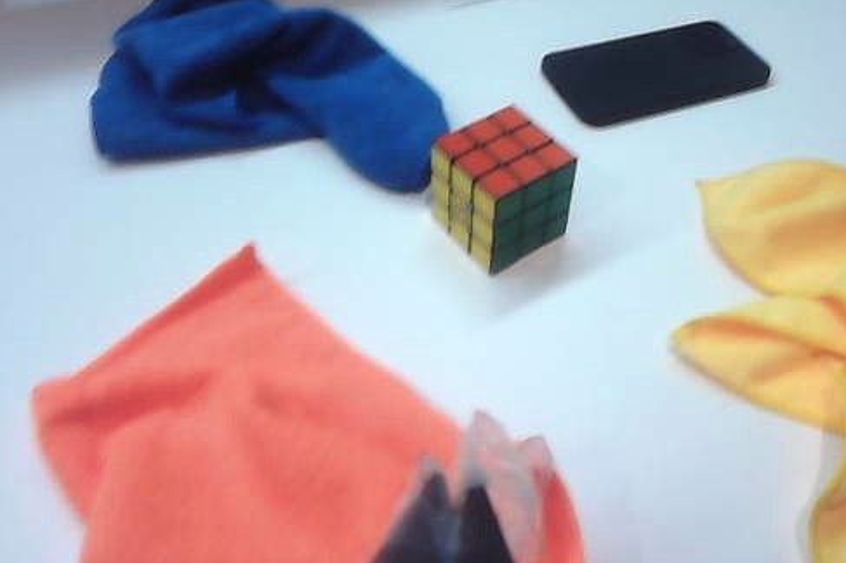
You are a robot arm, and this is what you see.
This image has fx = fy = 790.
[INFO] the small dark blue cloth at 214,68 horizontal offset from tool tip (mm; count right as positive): -186
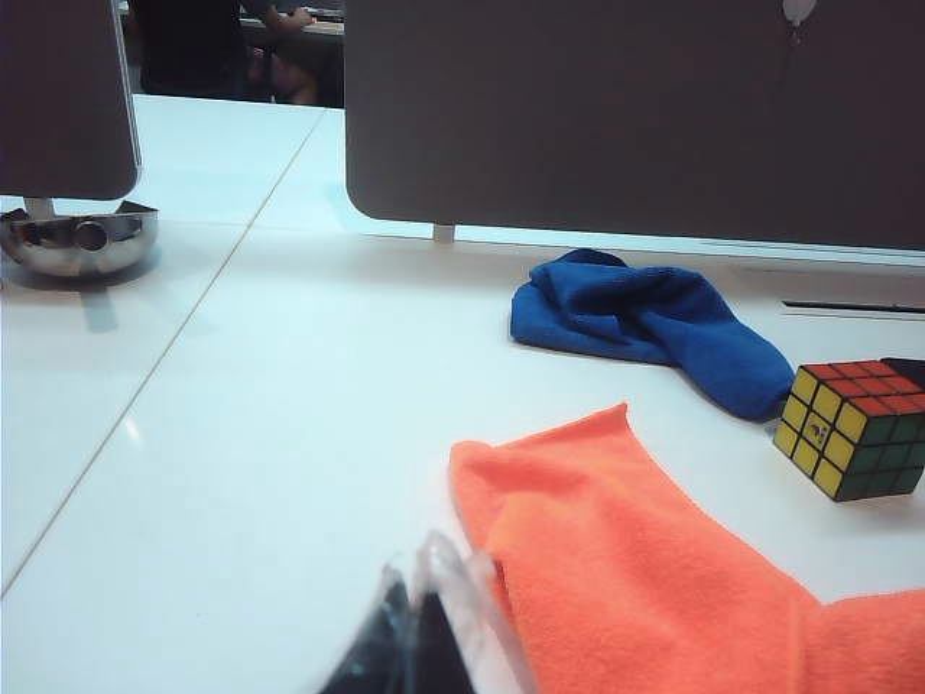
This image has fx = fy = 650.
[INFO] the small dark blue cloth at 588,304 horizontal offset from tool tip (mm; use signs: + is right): 94
